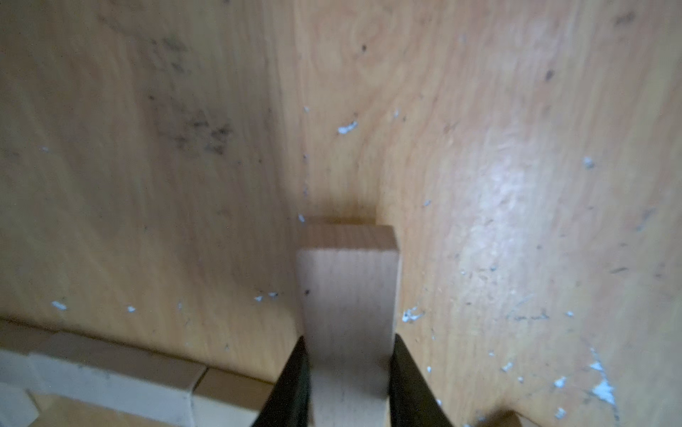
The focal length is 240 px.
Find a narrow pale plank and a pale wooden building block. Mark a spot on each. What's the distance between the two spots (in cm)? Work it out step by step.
Narrow pale plank: at (349, 257), depth ≈ 6.6 cm
Pale wooden building block: at (136, 381), depth ≈ 11.7 cm
Offset in the image plane ≈ 12.3 cm
Depth offset = 11.7 − 6.6 = 5.1 cm
Distance = √(offset in the image plane² + depth offset²) = √(12.3² + 5.1²) = 13.3 cm
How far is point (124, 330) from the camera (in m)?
0.127
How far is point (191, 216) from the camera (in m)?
0.097
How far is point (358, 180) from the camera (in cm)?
8.2
